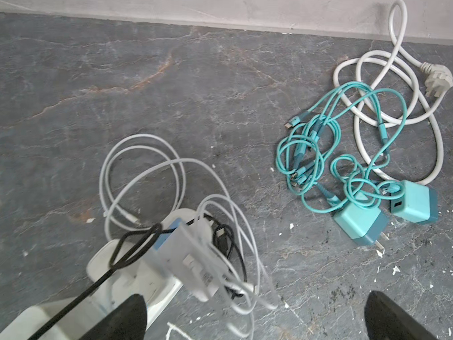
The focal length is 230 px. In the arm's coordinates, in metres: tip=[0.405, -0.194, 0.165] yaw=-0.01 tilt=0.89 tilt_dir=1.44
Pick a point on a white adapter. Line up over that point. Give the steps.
White adapter: at (186, 258)
Going straight down, the gripper lands at: (234, 296)
Offset right in the picture ≈ -0.040 m
Offset up in the picture ≈ 0.027 m
Picture right, in the arm's axes = (cos(yaw), sin(yaw)) = (cos(-0.01), sin(-0.01)) = (1.000, -0.010)
Picture up, in the arm's axes = (-sin(yaw), cos(yaw)) = (0.010, 1.000)
Move = offset right · picture right + offset up · picture up = -0.040 · (1.000, -0.010) + 0.027 · (0.010, 1.000) = (-0.040, 0.027) m
Target = tip + move = (0.405, -0.194) + (-0.040, 0.027) = (0.365, -0.167) m
Distance to move = √((-0.040)² + 0.027²) = 0.048 m
Lined up already (within 0.02 m)? 0.048 ≥ 0.02, so no
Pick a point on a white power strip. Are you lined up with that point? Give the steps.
White power strip: at (130, 279)
Going straight down, the gripper lands at: (234, 296)
Offset right in the picture ≈ -0.072 m
Offset up in the picture ≈ 0.013 m
Picture right, in the arm's axes = (cos(yaw), sin(yaw)) = (cos(-0.01), sin(-0.01)) = (1.000, -0.010)
Picture up, in the arm's axes = (-sin(yaw), cos(yaw)) = (0.010, 1.000)
Move = offset right · picture right + offset up · picture up = -0.072 · (1.000, -0.010) + 0.013 · (0.010, 1.000) = (-0.072, 0.014) m
Target = tip + move = (0.405, -0.194) + (-0.072, 0.014) = (0.333, -0.180) m
Distance to move = √((-0.072)² + 0.014²) = 0.073 m
Lined up (within 0.02 m)? 0.073 ≥ 0.02, so no
